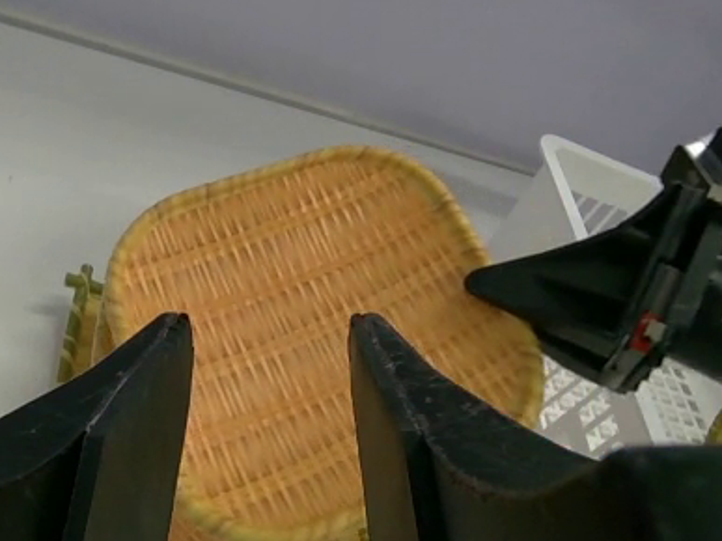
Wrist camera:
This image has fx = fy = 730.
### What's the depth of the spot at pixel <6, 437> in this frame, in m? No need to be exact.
About 0.08 metres from the camera.

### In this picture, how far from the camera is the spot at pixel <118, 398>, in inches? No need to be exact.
It's 4 inches away.

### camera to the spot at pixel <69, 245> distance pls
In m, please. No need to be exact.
It's roughly 0.52 metres from the lens.

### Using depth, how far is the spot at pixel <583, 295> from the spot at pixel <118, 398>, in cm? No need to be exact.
Estimated: 31 centimetres.

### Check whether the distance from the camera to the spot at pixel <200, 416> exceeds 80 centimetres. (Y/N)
N.

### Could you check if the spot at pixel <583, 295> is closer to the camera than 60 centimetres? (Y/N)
Y.

